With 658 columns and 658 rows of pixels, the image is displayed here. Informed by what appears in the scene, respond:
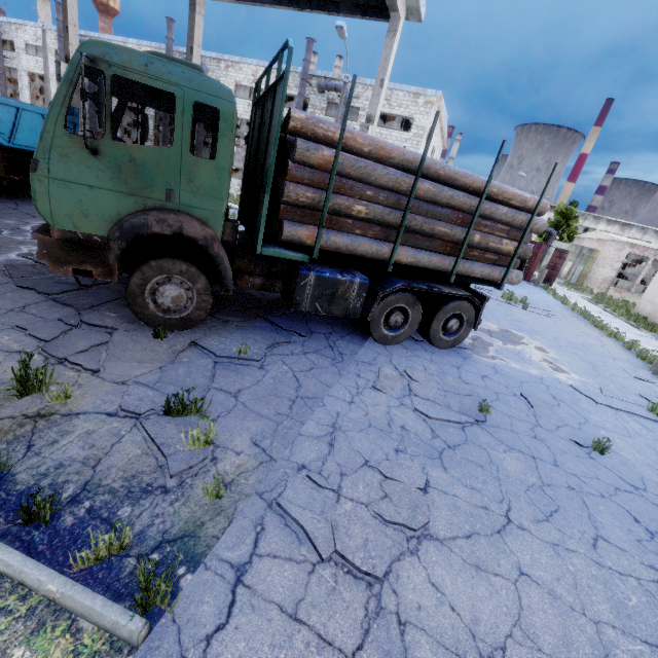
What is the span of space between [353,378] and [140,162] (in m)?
4.36

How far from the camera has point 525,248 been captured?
701 cm

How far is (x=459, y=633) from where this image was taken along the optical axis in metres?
2.45

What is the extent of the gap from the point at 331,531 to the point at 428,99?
29973 mm

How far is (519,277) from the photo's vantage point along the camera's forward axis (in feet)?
23.9

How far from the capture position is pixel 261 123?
5.77 m

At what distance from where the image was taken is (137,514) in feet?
8.78

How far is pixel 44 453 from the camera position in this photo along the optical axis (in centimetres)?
296

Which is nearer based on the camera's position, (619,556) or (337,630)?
(337,630)

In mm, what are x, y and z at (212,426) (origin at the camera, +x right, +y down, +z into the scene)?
(-1189, 990, 3354)

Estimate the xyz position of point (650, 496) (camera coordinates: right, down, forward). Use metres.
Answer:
(4.45, 2.31, 4.56)

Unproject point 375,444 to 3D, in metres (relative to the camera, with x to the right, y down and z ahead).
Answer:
(0.59, 1.46, 4.16)

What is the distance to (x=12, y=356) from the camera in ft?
13.2

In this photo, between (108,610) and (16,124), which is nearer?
(108,610)

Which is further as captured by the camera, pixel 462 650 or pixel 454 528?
pixel 454 528

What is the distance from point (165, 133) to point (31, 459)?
37.4 metres

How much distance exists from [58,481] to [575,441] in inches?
269

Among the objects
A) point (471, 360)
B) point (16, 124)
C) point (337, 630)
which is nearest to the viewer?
point (337, 630)

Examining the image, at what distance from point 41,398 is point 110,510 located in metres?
1.75

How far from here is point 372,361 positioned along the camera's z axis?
6.34 metres

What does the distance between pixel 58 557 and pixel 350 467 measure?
8.33ft

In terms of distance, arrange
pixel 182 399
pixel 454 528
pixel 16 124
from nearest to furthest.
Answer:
1. pixel 454 528
2. pixel 182 399
3. pixel 16 124

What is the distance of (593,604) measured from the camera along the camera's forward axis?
9.57 feet
